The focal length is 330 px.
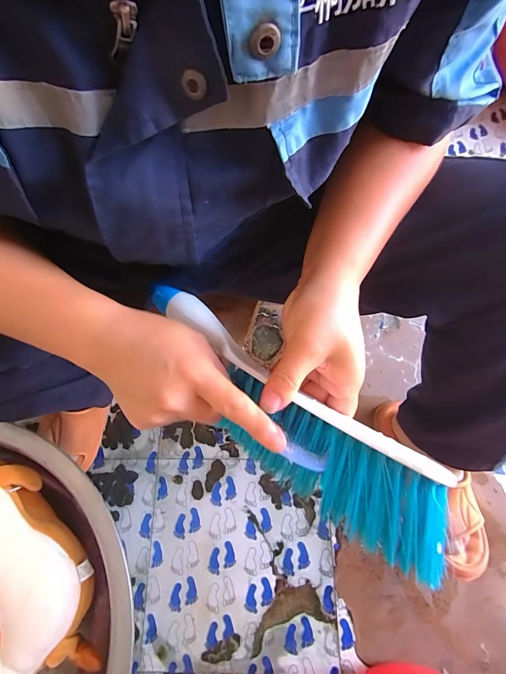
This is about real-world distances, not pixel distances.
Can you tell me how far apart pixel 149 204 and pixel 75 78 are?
0.065 meters

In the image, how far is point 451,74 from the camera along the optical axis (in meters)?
0.208

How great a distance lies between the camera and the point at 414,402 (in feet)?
1.615

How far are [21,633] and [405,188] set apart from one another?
2.158 feet

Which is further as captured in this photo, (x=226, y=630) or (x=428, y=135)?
(x=226, y=630)

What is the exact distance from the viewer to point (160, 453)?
23.67 inches

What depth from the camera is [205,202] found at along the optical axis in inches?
8.20

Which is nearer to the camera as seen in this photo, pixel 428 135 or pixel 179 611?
pixel 428 135

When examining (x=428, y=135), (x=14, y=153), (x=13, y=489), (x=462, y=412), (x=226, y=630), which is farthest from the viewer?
(x=226, y=630)

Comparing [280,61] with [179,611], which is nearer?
[280,61]

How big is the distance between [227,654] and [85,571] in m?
0.261

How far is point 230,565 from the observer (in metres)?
0.543

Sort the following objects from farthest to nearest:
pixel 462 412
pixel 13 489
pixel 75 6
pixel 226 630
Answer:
1. pixel 226 630
2. pixel 13 489
3. pixel 462 412
4. pixel 75 6

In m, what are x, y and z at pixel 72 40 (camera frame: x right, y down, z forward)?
(-0.083, -0.137, 0.151)

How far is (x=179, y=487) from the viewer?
0.583 m

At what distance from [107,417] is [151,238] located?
19.85 inches

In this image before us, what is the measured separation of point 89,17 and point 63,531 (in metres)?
0.576

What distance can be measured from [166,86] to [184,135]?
0.026 meters

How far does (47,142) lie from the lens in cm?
18.2

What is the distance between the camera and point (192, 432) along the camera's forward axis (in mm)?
612

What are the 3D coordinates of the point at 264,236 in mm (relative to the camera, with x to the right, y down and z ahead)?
(12, -111, 362)

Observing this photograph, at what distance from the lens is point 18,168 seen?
0.599 ft

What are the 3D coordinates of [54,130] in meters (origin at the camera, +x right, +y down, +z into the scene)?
(-0.108, -0.113, 0.179)
